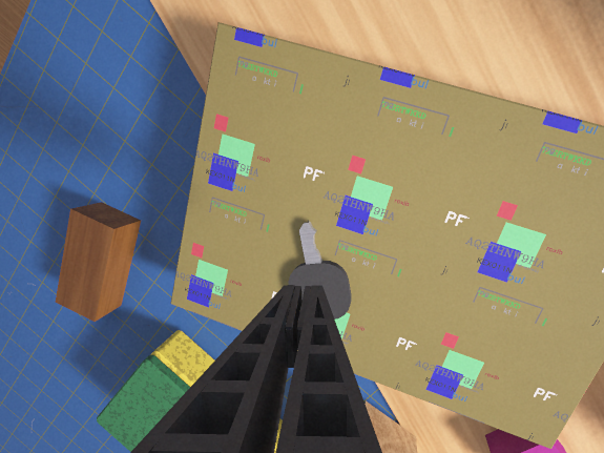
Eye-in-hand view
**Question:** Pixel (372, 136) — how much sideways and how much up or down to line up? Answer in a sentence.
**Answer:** Relative to where the gripper currently aims, pixel (372, 136) lies 24 millimeters to the right and 45 millimeters up.

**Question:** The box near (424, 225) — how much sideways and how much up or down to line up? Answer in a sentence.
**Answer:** Relative to where the gripper currently aims, the box near (424, 225) lies 46 millimeters to the right and 9 millimeters up.

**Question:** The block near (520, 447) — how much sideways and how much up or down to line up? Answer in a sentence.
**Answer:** Relative to where the gripper currently aims, the block near (520, 447) lies 101 millimeters to the right and 105 millimeters down.

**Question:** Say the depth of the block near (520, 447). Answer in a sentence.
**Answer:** The distance from the camera to the block near (520, 447) is 156 millimeters.

